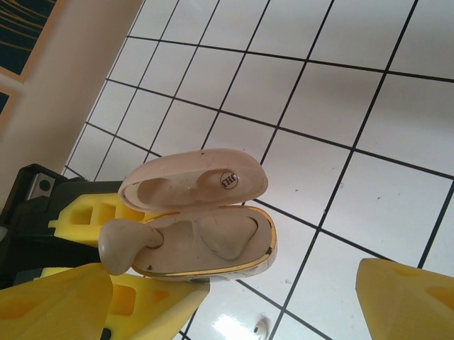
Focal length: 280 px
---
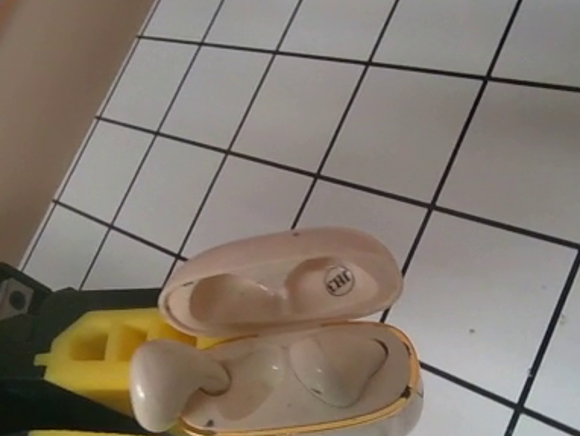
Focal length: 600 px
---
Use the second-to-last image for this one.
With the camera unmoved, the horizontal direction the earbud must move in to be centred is right.
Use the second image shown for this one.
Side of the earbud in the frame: left.
